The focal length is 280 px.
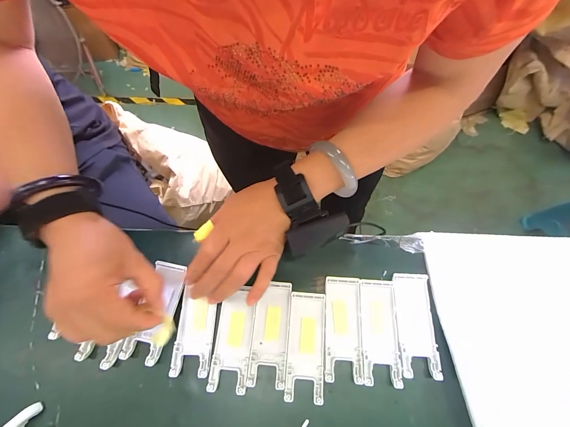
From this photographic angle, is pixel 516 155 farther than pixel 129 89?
No

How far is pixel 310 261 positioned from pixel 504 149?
1.416 meters

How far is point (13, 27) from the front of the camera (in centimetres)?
25.7

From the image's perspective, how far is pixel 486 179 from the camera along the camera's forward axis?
3.949ft

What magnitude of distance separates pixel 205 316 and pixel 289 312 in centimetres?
9.5

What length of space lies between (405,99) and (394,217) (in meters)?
0.973

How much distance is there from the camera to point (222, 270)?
0.286 metres

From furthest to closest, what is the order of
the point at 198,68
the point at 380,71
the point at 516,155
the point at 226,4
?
the point at 516,155 → the point at 198,68 → the point at 380,71 → the point at 226,4

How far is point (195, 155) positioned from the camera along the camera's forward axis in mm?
813

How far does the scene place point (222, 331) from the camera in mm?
314

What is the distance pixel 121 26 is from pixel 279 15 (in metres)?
0.114

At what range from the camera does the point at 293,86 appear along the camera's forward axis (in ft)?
0.743

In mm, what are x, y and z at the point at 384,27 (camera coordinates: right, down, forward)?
(64, -119, 181)

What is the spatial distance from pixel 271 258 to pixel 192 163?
1.916 ft

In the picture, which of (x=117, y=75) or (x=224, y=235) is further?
(x=117, y=75)

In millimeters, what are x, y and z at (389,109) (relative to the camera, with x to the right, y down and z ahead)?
(103, -103, 278)

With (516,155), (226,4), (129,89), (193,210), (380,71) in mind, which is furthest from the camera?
(129,89)

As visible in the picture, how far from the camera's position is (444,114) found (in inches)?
10.67

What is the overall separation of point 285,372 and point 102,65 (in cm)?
182.7

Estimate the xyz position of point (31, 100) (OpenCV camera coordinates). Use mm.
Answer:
(-246, -110, 275)

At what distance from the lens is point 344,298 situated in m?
0.326

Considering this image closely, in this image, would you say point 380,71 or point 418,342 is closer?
point 380,71

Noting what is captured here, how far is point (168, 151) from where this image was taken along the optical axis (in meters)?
0.731
